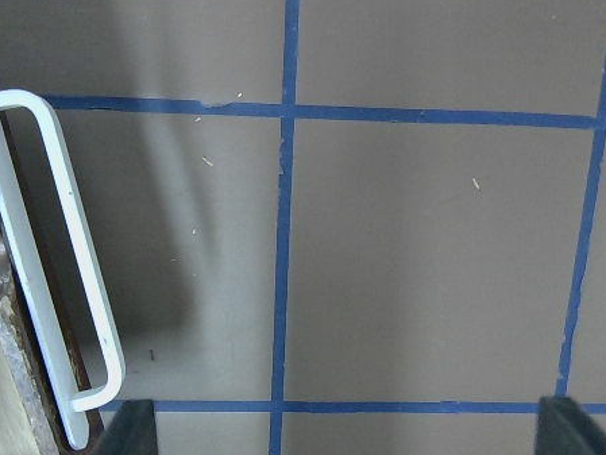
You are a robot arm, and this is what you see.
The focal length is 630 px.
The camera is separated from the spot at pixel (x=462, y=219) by 49 cm.
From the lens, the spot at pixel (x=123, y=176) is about 47 cm away.
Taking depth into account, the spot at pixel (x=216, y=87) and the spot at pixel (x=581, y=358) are 37 cm apart.
